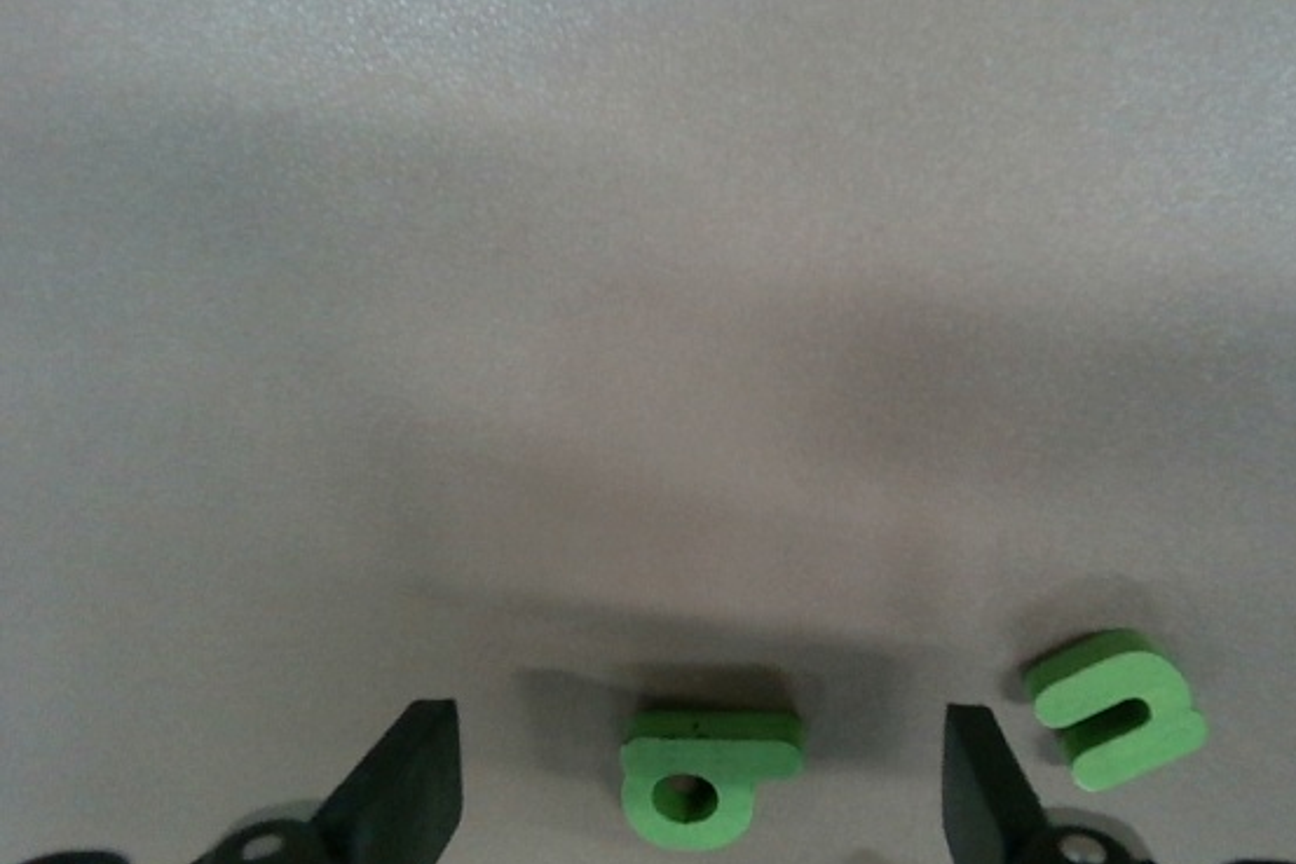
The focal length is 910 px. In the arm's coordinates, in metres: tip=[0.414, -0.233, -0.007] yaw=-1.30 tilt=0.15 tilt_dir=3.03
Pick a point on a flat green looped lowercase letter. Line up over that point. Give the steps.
Flat green looped lowercase letter: pixel (701, 771)
Where the gripper would land: (700, 762)
Error right in the image ≈ 0.001 m
Error up in the image ≈ 0.001 m
Image right, in the arm's axes = (cos(yaw), sin(yaw)) = (cos(-1.30), sin(-1.30)) = (0.267, -0.964)
Image up, in the arm's axes = (-sin(yaw), cos(yaw)) = (0.964, 0.267)
Move = error right · image right + error up · image up = 0.001 · (0.267, -0.964) + 0.001 · (0.964, 0.267) = (0.001, -0.001) m
New position = tip + move = (0.414, -0.233) + (0.001, -0.001) = (0.415, -0.234) m
Length of the move = √(0.001² + (-0.001)²) = 0.001 m
Lined up before the move (within 0.02 m)? 0.001 < 0.02, so yes
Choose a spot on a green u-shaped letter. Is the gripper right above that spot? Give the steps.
Green u-shaped letter: pixel (1116, 708)
Where the gripper would land: (700, 762)
Error right in the image ≈ 0.074 m
Error up in the image ≈ 0.011 m
Image right, in the arm's axes = (cos(yaw), sin(yaw)) = (cos(-1.30), sin(-1.30)) = (0.267, -0.964)
Image up, in the arm's axes = (-sin(yaw), cos(yaw)) = (0.964, 0.267)
Move = error right · image right + error up · image up = 0.074 · (0.267, -0.964) + 0.011 · (0.964, 0.267) = (0.030, -0.068) m
New position = tip + move = (0.414, -0.233) + (0.030, -0.068) = (0.444, -0.301) m
Length of the move = √(0.030² + (-0.068)²) = 0.074 m
Lined up (within 0.02 m)? 0.074 ≥ 0.02, so no
